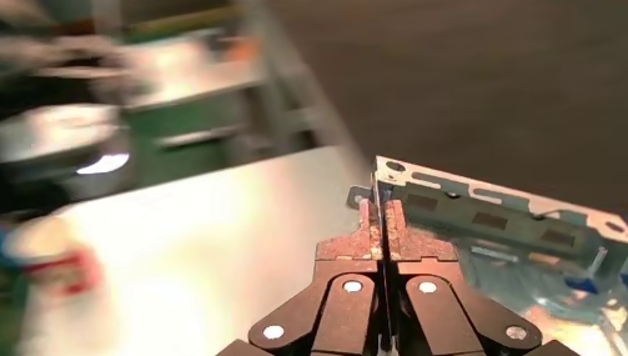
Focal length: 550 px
<question>camera-to-pixel (x=579, y=83) minus camera-to-pixel (x=363, y=299)?</question>
<answer>Roughly 0.654 m.</answer>
<question>camera-to-pixel (x=179, y=250) minus camera-to-pixel (x=564, y=134)?</question>
<answer>Roughly 0.229 m.</answer>
<question>For this image, determine the depth of pixel (x=592, y=11).</question>
<answer>Roughly 0.955 m.</answer>
